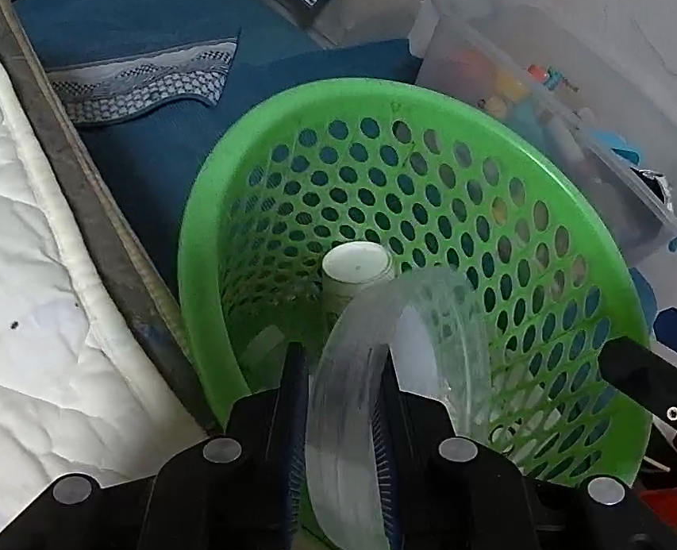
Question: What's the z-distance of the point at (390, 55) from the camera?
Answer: 86.9 centimeters

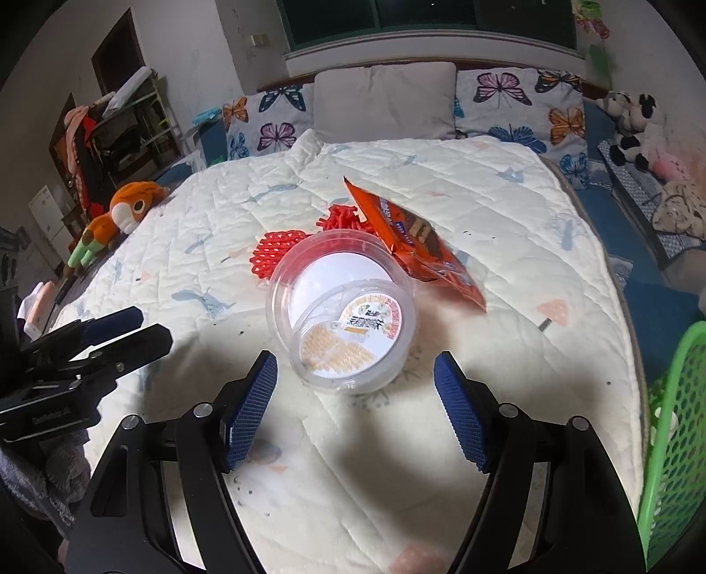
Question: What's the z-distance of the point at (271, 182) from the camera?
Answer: 38.3 centimeters

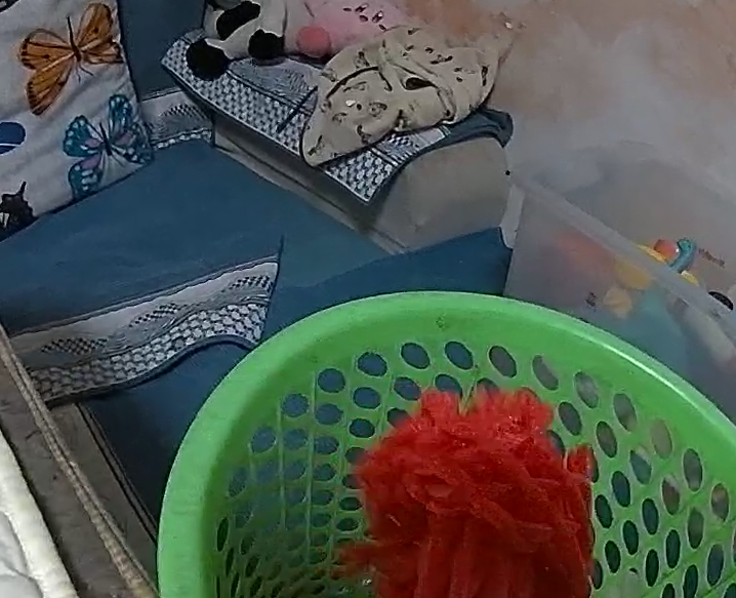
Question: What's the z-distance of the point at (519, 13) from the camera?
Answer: 90.0 centimeters

